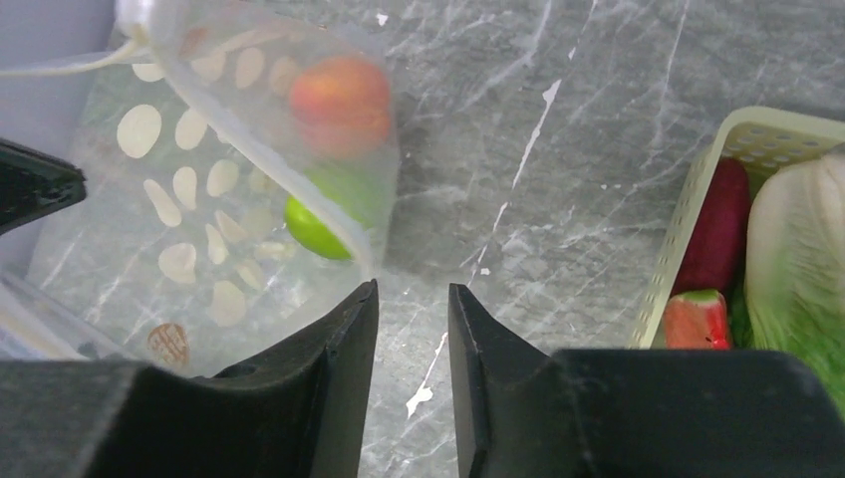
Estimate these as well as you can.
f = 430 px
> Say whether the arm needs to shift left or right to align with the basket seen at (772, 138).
Right.
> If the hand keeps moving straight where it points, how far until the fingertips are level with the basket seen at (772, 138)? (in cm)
The basket seen at (772, 138): 14.3 centimetres.
